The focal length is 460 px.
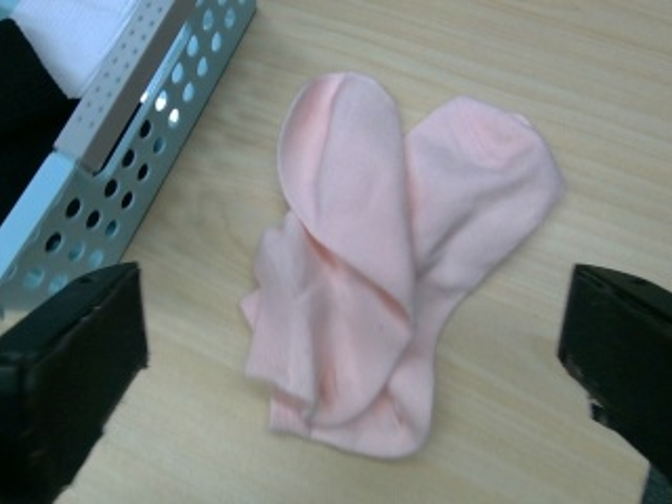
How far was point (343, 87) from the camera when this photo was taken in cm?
23.6

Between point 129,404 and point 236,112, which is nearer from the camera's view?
point 129,404

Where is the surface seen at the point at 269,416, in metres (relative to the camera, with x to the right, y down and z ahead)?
(-0.030, 0.073, 0.202)

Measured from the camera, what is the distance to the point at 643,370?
0.239 ft

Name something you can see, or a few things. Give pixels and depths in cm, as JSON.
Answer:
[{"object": "pink socks", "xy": [391, 253], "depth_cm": 21.5}]

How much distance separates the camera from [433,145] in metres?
0.227

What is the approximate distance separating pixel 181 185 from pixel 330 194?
0.249ft

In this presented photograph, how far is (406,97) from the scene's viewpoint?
0.767ft

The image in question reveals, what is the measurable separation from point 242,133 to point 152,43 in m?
0.082

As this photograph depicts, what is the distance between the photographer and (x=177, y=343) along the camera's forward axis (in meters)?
0.210

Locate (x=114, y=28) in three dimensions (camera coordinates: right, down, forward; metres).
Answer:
(-0.122, -0.123, 0.243)

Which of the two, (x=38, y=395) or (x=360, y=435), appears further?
(x=360, y=435)

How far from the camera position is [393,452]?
0.196 m

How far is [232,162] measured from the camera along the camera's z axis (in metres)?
0.229

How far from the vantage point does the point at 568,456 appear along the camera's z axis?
0.637 feet

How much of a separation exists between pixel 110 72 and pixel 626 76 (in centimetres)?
23.5

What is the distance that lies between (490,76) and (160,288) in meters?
0.195

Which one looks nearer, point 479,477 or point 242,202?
point 479,477
